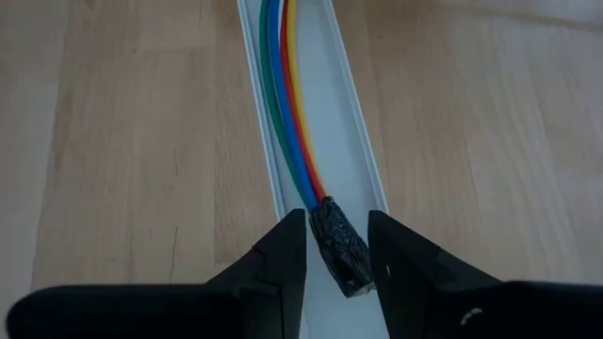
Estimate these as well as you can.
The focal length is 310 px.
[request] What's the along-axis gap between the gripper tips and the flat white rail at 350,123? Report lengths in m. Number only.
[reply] 0.065
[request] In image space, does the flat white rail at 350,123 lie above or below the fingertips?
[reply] above
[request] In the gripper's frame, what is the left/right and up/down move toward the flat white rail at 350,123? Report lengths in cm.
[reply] right: 1.5 and up: 2.1
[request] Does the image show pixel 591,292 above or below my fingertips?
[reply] below
